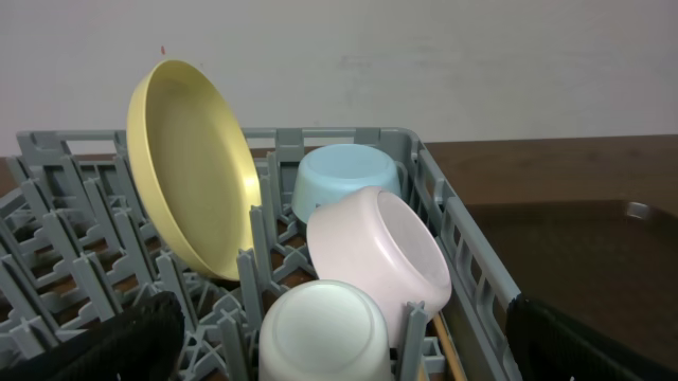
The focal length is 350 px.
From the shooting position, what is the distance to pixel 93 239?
0.359m

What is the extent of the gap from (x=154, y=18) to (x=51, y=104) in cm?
22.2

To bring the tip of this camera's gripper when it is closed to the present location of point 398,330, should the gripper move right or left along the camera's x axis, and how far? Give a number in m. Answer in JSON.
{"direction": "right", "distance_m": 0.036}

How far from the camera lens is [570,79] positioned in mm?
611

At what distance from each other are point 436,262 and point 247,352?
0.458 ft

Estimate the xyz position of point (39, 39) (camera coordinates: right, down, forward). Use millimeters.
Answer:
(-438, -220, 495)

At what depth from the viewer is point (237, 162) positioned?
0.370 metres

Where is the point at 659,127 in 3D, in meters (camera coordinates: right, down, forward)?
(0.638, -0.128, 0.685)

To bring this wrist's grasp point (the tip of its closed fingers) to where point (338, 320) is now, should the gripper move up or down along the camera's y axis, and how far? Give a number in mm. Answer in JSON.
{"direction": "down", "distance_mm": 25}

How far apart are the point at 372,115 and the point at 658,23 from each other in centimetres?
50.9

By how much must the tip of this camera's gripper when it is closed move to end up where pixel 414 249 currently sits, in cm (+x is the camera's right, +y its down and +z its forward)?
(5.0, 0.5, 13.7)

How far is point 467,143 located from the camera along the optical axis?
25.08 inches

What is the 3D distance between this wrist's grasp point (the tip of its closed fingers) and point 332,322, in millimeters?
65

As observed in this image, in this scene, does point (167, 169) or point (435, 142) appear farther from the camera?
point (435, 142)

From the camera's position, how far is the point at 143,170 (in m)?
0.202

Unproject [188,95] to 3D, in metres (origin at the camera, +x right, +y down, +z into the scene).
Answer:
(-0.134, -0.083, 0.298)

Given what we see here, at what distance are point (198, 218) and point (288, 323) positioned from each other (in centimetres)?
15.9

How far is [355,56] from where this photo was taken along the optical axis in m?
0.551

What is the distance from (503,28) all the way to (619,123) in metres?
0.332

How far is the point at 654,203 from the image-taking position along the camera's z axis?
46.0cm

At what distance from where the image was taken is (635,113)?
0.662 meters

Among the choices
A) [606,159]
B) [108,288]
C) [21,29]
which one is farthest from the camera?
[606,159]

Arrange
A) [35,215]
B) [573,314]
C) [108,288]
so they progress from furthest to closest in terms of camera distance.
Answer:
[35,215]
[573,314]
[108,288]

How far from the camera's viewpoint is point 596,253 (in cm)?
37.1

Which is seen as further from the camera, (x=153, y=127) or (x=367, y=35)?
(x=367, y=35)

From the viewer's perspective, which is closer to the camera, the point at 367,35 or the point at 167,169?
the point at 167,169

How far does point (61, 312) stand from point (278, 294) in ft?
0.597
